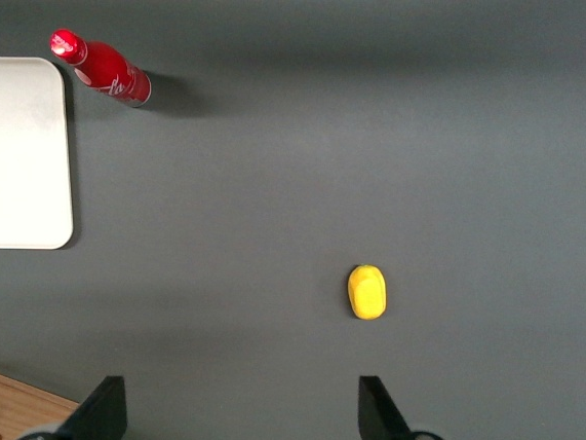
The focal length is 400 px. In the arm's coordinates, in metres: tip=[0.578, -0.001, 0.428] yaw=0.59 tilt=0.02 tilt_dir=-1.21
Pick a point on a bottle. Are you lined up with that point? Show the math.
Bottle: at (104, 69)
Going straight down, the gripper lands at: (258, 240)
Gap right in the picture ≈ -0.161 m
Gap up in the picture ≈ 0.208 m
Picture right, in the arm's axes = (cos(yaw), sin(yaw)) = (cos(0.59), sin(0.59)) = (0.831, 0.556)
Picture up, in the arm's axes = (-sin(yaw), cos(yaw)) = (-0.556, 0.831)
Move = gap right * picture right + gap up * picture up = -0.161 * (0.831, 0.556) + 0.208 * (-0.556, 0.831) = (-0.249, 0.083) m
Goal = tip + move = (0.578, -0.001) + (-0.249, 0.083) = (0.329, 0.082) m
Distance to move = sqrt((-0.249)^2 + 0.083^2) = 0.262 m
Lined up (within 0.02 m)? 0.262 >= 0.02, so no
